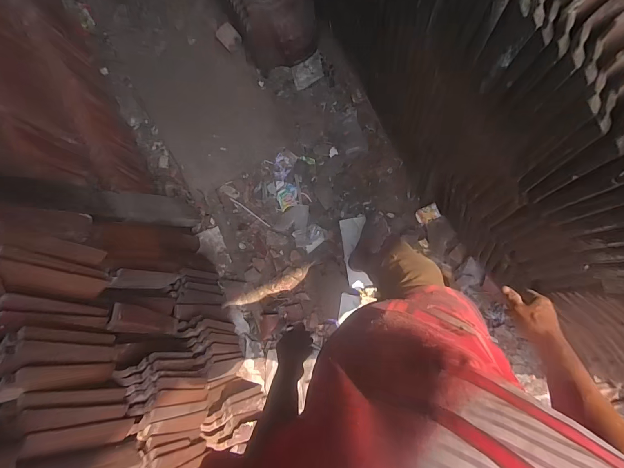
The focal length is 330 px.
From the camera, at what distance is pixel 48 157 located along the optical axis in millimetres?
984

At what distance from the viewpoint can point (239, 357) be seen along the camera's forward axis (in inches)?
58.28

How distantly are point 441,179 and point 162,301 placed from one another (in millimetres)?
1083

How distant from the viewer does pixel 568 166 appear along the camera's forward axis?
575 mm

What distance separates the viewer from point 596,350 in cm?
84.9

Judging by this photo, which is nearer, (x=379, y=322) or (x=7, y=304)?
(x=379, y=322)

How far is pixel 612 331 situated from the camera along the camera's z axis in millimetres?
726

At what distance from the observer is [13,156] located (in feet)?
2.959

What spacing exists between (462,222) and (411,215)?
0.235 metres

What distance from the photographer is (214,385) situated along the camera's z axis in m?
1.284

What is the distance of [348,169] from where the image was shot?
1.477m

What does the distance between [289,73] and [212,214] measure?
0.761 metres

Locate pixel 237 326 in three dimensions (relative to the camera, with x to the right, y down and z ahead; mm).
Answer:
(-345, 423, 1503)

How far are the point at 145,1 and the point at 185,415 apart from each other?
2021mm

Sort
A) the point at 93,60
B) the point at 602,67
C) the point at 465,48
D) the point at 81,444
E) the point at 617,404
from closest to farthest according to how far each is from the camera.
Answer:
1. the point at 602,67
2. the point at 465,48
3. the point at 81,444
4. the point at 617,404
5. the point at 93,60

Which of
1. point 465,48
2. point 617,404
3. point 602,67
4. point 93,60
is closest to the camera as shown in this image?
point 602,67

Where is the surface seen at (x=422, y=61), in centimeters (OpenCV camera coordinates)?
(29.3, -45.7, 86.6)

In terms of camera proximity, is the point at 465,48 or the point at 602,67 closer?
the point at 602,67

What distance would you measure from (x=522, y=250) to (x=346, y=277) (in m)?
0.677

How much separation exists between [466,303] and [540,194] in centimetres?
31.1

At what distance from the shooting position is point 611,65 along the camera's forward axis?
0.458 metres

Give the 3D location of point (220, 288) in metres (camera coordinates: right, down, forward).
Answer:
(-0.418, 0.247, 1.491)

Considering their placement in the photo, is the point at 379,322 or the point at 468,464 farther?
the point at 379,322
